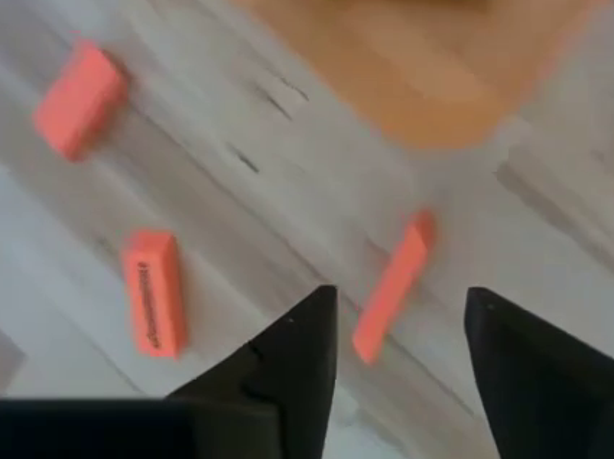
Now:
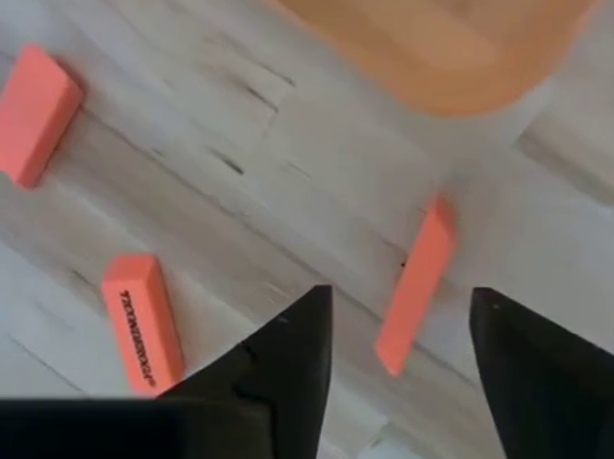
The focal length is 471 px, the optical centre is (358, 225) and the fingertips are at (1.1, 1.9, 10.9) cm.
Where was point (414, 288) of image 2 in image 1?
[392, 289]
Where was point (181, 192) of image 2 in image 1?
[202, 182]
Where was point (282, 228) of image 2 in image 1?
[285, 223]
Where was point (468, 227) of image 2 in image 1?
[445, 240]
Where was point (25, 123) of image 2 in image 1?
[75, 105]
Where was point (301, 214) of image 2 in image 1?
[303, 212]
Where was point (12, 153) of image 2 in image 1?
[61, 129]
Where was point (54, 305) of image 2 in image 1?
[79, 267]
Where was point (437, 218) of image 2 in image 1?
[417, 230]
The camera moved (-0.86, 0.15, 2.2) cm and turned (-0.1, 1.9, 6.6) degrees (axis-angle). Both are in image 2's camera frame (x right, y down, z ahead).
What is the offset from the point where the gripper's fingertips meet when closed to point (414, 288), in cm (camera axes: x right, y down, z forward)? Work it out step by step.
In image 1: (392, 289)
Lens distortion: small
Corrected for the turn = (392, 289) rotated by (0.1, -1.9, -6.6) degrees = (383, 285)
Parallax in x = 383 - 414 = -31 px
Pixels from centre = 383 - 358 = 25 px
Depth = (focal length * move right - pixels from centre * move ahead) / parallax = (471 * (-0.86) - 25 * 2.2) / (-31) = (-405.06 - 55) / (-31) = -460.06 / (-31) = 14.8 cm
Right of the camera = (x - centre x) * depth / focal length = (414 - 358) * 14.8 / 471 = 1.8 cm
Down from the camera = (y - centre y) * depth / focal length = (288 - 225) * 14.8 / 471 = 2.0 cm
From the fingertips = (right, down, depth) - fingertips = (1.8, 2.0, 14.8) - (1.1, 1.9, 10.9) = (0.7, 0.1, 3.9) cm
Between the fingers? no
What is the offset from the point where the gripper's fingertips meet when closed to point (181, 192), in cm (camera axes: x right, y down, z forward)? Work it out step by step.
In image 1: (202, 182)
Lens distortion: small
Corrected for the turn = (202, 182) rotated by (0.1, -1.9, -6.6) degrees = (180, 200)
Parallax in y = 200 - 192 = 8 px, too small to triangulate
Depth by eye ~ 17.5 cm
Right of the camera = (x - centre x) * depth / focal length = (181 - 358) * 17.5 / 471 = -6.6 cm
Down from the camera = (y - centre y) * depth / focal length = (192 - 225) * 17.5 / 471 = -1.2 cm
From the fingertips = (right, down, depth) - fingertips = (-6.6, -1.2, 17.5) - (1.1, 1.9, 10.9) = (-7.7, -3.1, 6.6) cm
Between the fingers? no
